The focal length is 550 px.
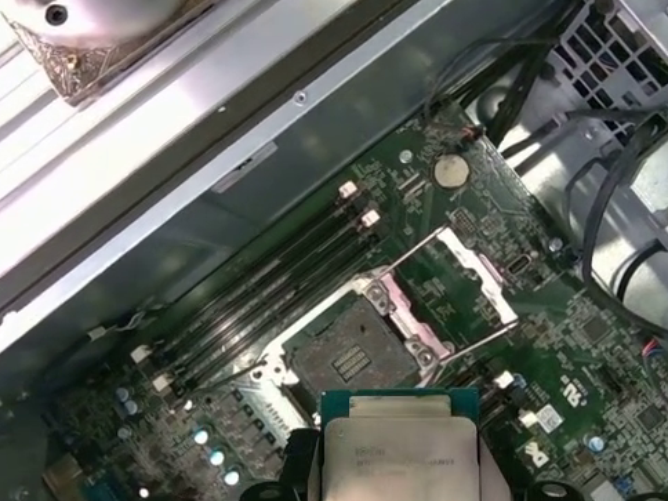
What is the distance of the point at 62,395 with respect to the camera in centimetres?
32.6

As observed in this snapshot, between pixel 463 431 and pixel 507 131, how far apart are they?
225 mm

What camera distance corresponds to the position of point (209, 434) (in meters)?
0.32

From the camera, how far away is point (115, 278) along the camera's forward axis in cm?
23.4

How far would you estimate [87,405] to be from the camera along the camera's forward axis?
12.89 inches

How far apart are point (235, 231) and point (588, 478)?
0.24 m

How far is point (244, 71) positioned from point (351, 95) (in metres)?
0.18

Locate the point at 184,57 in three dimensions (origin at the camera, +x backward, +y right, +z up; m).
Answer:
(-0.358, -0.097, 0.125)

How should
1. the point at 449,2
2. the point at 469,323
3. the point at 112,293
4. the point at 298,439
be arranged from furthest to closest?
1. the point at 469,323
2. the point at 112,293
3. the point at 449,2
4. the point at 298,439

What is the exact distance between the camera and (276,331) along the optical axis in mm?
319

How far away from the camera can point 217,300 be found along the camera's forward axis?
0.32 metres

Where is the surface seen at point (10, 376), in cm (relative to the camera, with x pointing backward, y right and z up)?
(-24.9, -14.2, -5.5)

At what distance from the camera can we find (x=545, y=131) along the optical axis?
328 millimetres

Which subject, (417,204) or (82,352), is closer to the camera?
(82,352)

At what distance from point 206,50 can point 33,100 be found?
0.387 ft

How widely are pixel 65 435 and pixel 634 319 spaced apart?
0.33m

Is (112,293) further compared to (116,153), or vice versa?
(116,153)

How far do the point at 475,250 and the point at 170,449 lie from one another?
0.21 meters

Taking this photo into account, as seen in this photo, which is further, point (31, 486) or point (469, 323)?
point (469, 323)

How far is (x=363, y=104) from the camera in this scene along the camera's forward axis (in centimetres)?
22.8

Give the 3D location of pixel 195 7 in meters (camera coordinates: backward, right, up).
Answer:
(-0.348, -0.088, 0.154)

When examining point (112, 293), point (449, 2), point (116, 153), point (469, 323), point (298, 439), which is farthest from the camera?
point (116, 153)

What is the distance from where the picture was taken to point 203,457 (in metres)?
0.32
